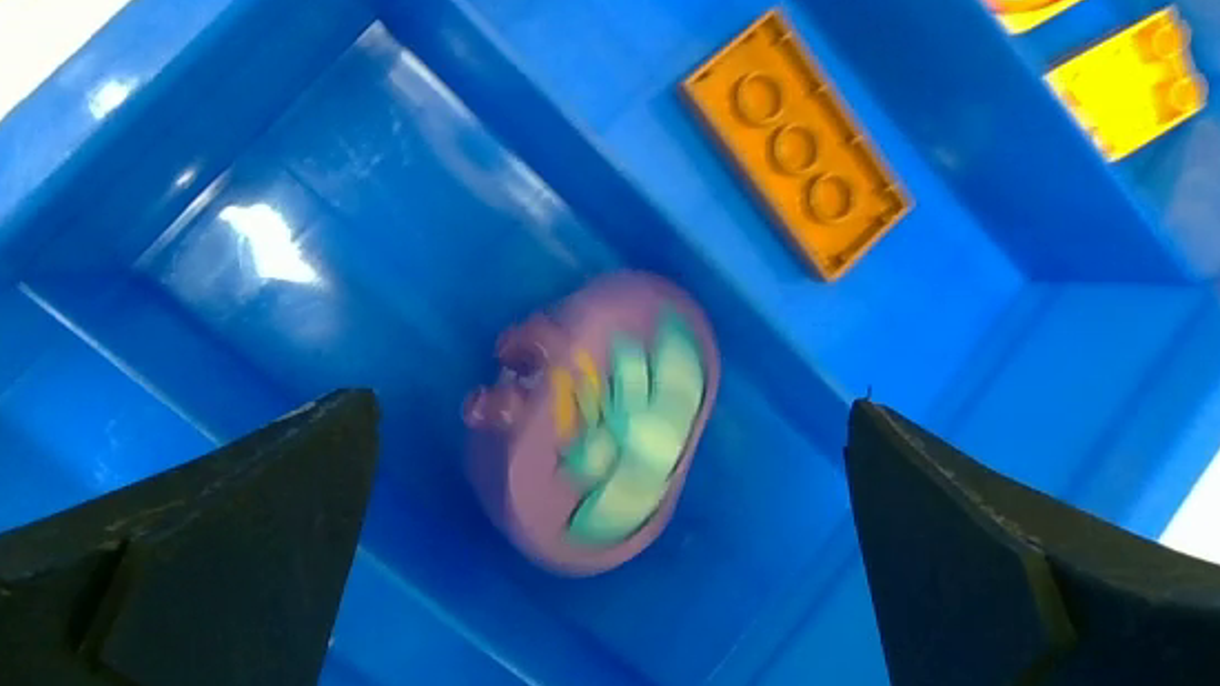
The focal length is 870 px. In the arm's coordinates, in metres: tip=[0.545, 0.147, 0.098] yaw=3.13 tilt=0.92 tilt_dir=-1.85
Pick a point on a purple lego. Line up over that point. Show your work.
Purple lego: at (593, 414)
Where the gripper would land: (552, 398)
Offset right in the image ~ 0.009 m
Offset up in the image ~ -0.004 m
Image right, in the arm's axes = (cos(yaw), sin(yaw)) = (cos(3.13), sin(3.13)) = (-1.000, 0.012)
Image up, in the arm's axes = (-sin(yaw), cos(yaw)) = (-0.012, -1.000)
Move = offset right * image right + offset up * image up = 0.009 * (-1.000, 0.012) + (-0.004) * (-0.012, -1.000) = (-0.009, 0.004) m
Goal = tip + move = (0.545, 0.147) + (-0.009, 0.004) = (0.536, 0.151) m
Length of the move = sqrt((-0.009)**2 + 0.004**2) = 0.010 m
Lined up before the move (within 0.02 m)? 0.010 < 0.02, so yes
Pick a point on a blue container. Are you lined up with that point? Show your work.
Blue container: at (402, 123)
Where the gripper would land: (552, 398)
Offset right in the image ~ -0.030 m
Offset up in the image ~ 0.063 m
Image right, in the arm's axes = (cos(yaw), sin(yaw)) = (cos(3.13), sin(3.13)) = (-1.000, 0.012)
Image up, in the arm's axes = (-sin(yaw), cos(yaw)) = (-0.012, -1.000)
Move = offset right * image right + offset up * image up = -0.030 * (-1.000, 0.012) + 0.063 * (-0.012, -1.000) = (0.029, -0.063) m
Goal = tip + move = (0.545, 0.147) + (0.029, -0.063) = (0.574, 0.084) m
Length of the move = sqrt(0.029**2 + (-0.063)**2) = 0.069 m
Lined up (within 0.02 m)? 0.069 >= 0.02, so no
